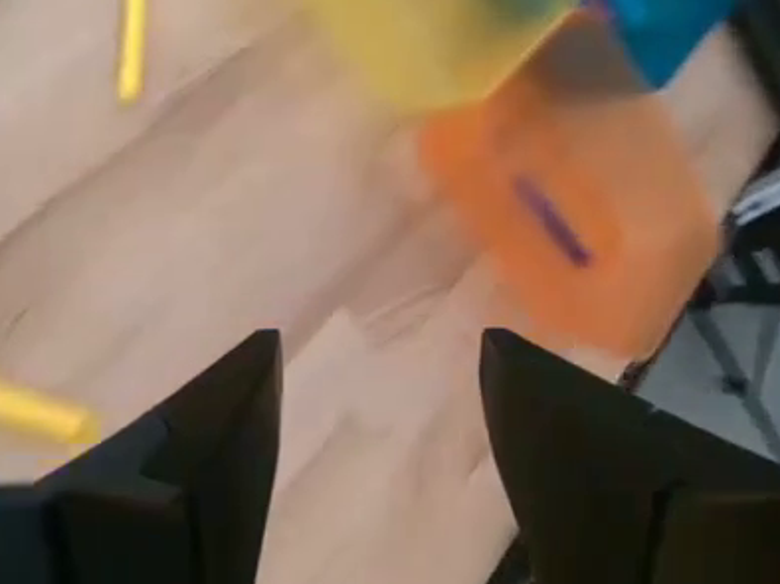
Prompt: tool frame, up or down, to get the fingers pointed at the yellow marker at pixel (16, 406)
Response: Down

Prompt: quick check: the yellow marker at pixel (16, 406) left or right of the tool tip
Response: Left

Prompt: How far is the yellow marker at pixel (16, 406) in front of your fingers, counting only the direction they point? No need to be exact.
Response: 14 centimetres

